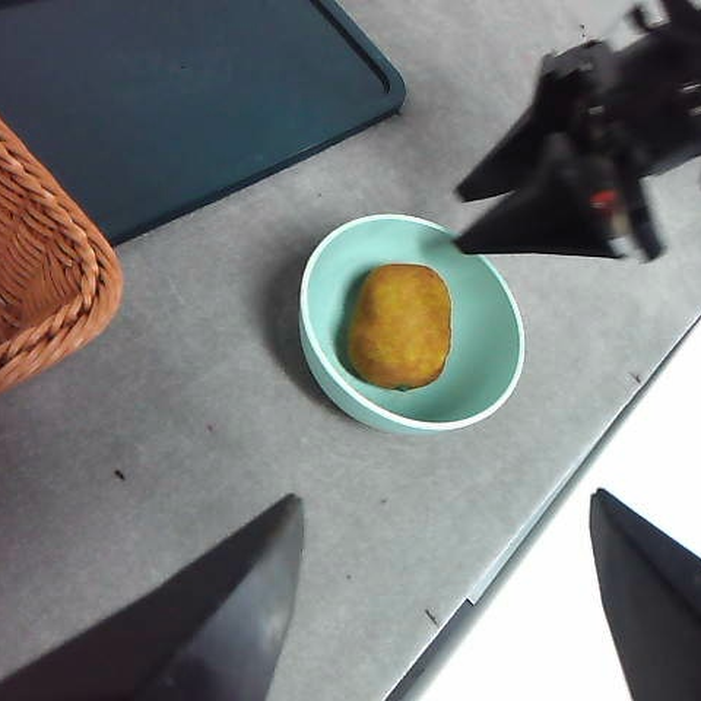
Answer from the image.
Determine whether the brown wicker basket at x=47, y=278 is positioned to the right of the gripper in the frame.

no

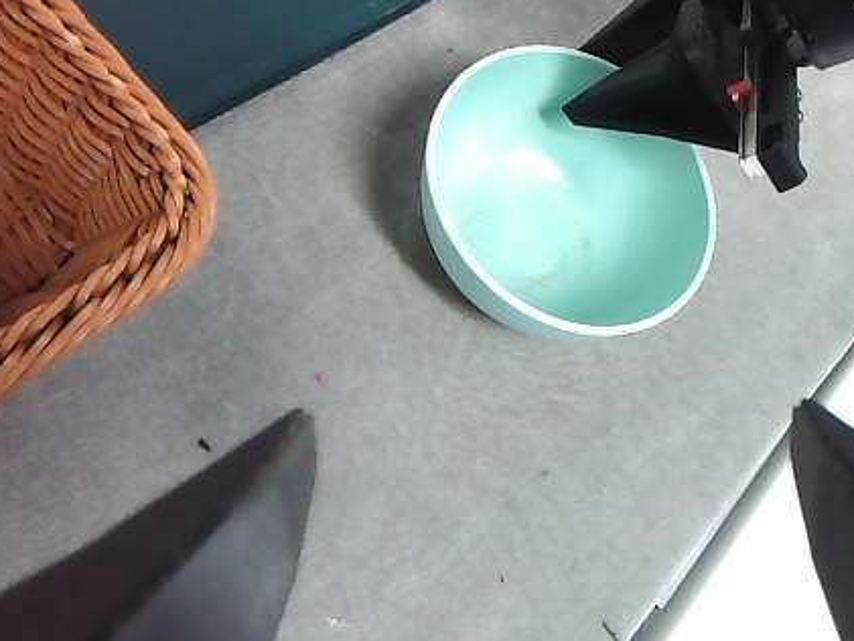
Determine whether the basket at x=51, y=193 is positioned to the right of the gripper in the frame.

no

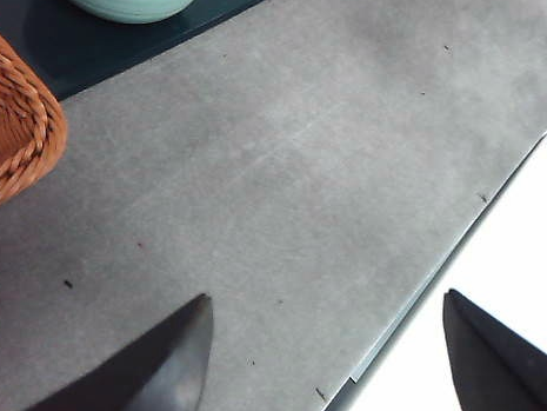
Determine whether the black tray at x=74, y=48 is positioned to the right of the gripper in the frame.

no

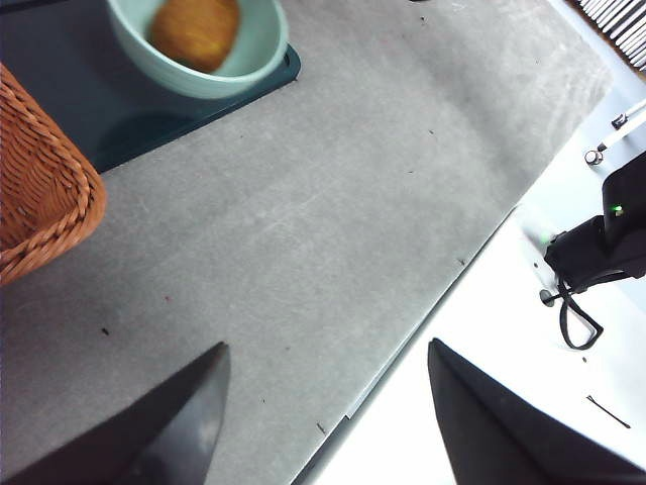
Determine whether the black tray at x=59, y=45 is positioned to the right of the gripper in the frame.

no

